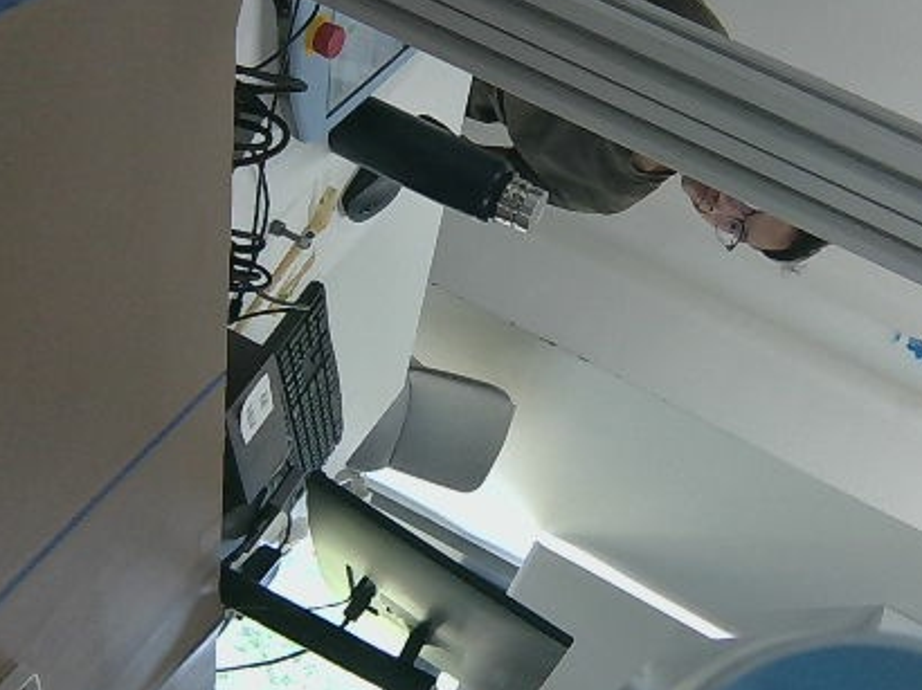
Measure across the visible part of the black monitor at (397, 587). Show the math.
True span ≈ 31.2 cm
Opposite edges: (311, 531), (543, 682)
Span in pixels = √((543 - 311)² + (682 - 531)²) = 277 px
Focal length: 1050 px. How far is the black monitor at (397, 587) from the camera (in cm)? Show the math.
Distance from the camera = focal length · true span / span in pixels = 1050 · 31.2 / 277 = 118.3 cm
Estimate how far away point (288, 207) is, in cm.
105.7
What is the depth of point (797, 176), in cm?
48.0
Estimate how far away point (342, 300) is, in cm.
134.3
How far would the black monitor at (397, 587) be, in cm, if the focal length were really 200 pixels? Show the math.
Distance from the camera = focal length · true span / span in pixels = 200 · 31.2 / 277 = 22.5 cm
